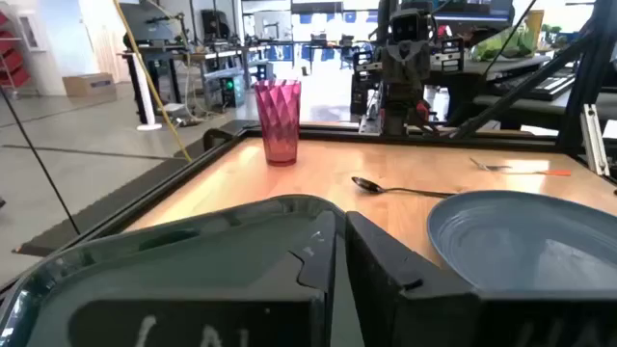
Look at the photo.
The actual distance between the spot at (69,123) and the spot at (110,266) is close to 187.8 inches.
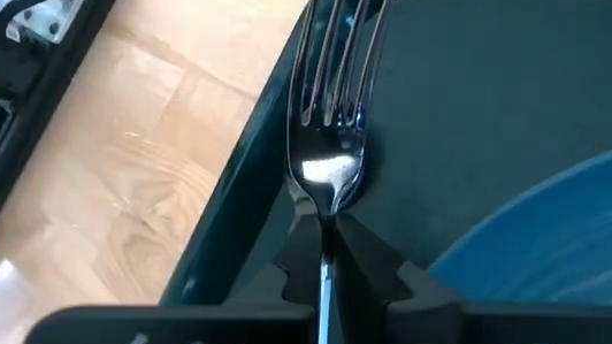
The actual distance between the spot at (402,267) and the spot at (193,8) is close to 8.9 inches.
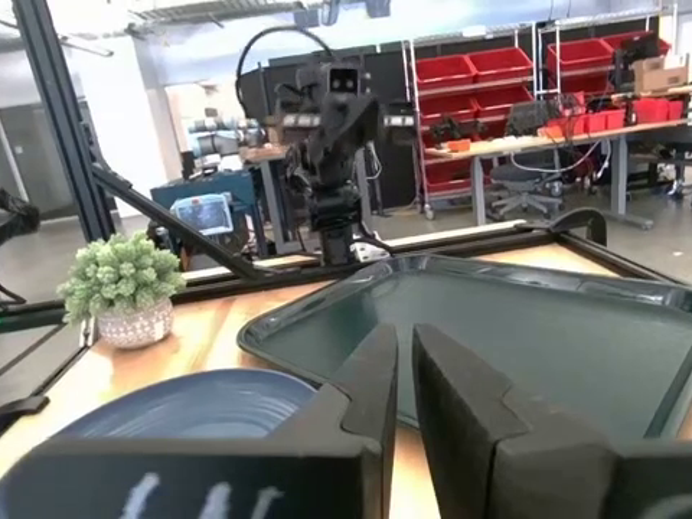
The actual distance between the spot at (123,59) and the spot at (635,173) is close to 196.4 inches.
